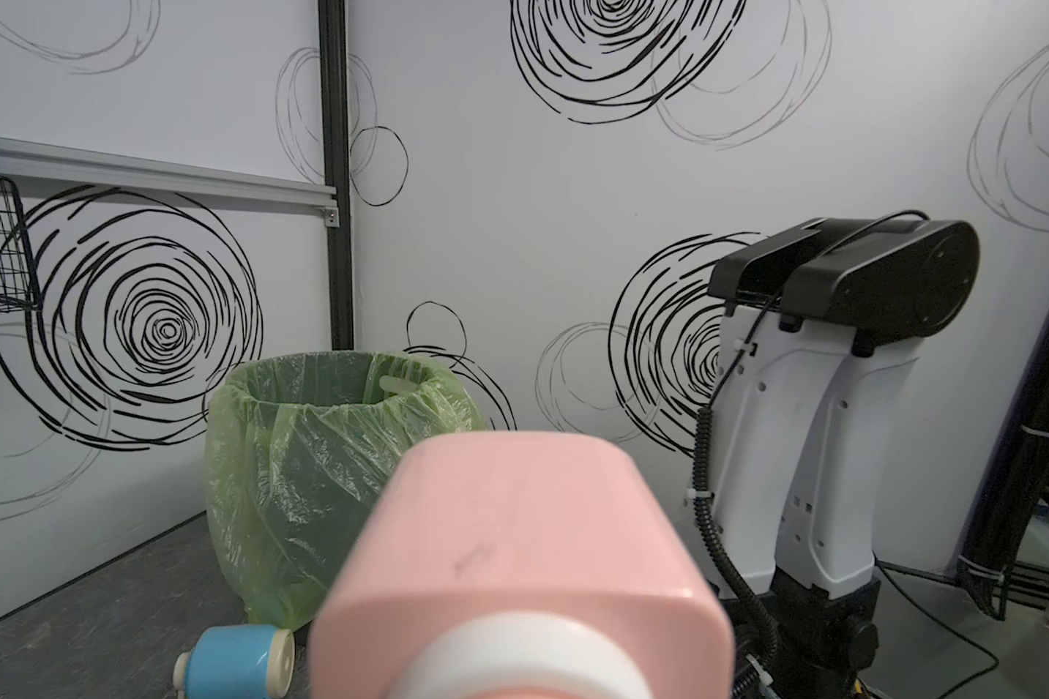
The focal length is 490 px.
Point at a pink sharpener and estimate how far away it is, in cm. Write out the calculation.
Position in the image: (521, 643)
Edges: (310, 637), (731, 637)
Size in pixels = 731 − 310 = 421 px
Physical size ≈ 5.6 cm
Depth = focal length × physical size / size in pixels = 490 × 5.6 / 421 = 6.5 cm
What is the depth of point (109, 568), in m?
0.576
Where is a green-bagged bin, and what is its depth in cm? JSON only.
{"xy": [311, 419], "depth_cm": 38.9}
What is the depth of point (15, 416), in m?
0.514
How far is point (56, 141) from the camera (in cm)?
50.2
